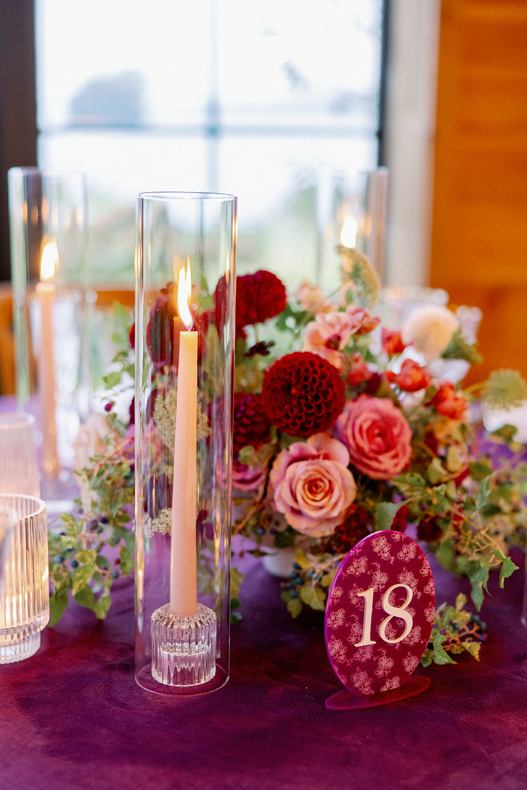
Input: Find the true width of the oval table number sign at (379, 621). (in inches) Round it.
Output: 3 in
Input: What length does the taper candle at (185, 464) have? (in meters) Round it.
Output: 0.24 m
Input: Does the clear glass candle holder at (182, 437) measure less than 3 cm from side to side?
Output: nope
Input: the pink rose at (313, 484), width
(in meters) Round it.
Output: 0.08 m
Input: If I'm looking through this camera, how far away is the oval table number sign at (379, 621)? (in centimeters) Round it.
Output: 90 cm
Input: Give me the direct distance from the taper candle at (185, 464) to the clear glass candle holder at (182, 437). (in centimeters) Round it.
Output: 2 cm
